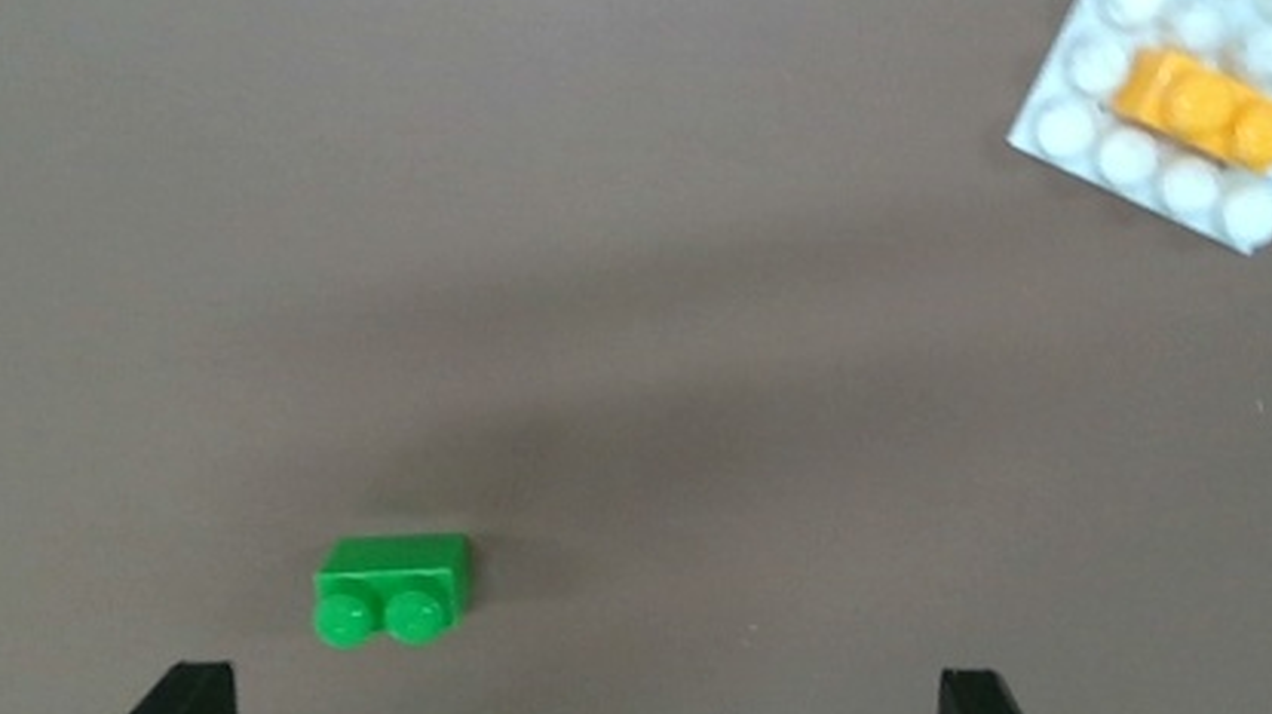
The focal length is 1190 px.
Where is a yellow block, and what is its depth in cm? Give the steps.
Location: (1172, 93)
Opposite edges: (1192, 147), (1228, 76)
Size in the image = √((1228 - 1192)² + (147 - 76)²) = 80 px
Real size ≈ 3.3 cm
Distance = focal length · real size / size in the image = 1190 · 3.3 / 80 = 49.1 cm
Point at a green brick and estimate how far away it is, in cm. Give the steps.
Location: (384, 583)
Opposite edges: (317, 589), (467, 589)
Size in the image = 467 - 317 = 150 px
Real size ≈ 6.7 cm
Distance = focal length · real size / size in the image = 1190 · 6.7 / 150 = 53.2 cm
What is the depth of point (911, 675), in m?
0.599
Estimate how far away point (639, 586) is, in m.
0.585
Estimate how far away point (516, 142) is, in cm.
53.6
